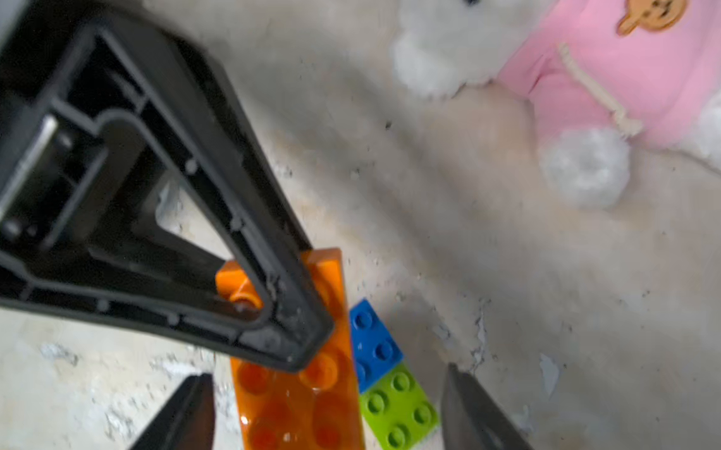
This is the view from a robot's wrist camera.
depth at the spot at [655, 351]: 281 millimetres.
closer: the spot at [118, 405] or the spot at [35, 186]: The spot at [35, 186].
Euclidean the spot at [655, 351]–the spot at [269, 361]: 266 millimetres.
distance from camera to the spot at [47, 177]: 79 millimetres.
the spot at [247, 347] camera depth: 96 millimetres.
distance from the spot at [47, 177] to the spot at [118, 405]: 224 millimetres.
